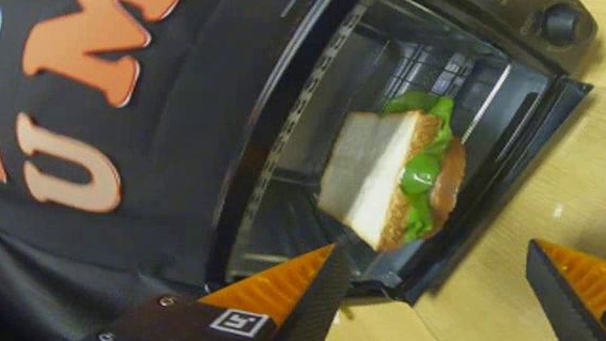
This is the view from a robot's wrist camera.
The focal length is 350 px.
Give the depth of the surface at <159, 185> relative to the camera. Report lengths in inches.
roughly 26.4 in
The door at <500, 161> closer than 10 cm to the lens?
nope
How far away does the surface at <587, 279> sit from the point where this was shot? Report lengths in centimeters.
roughly 8.3 cm
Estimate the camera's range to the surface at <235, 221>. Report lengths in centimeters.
roughly 22.8 cm
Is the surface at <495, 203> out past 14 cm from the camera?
yep
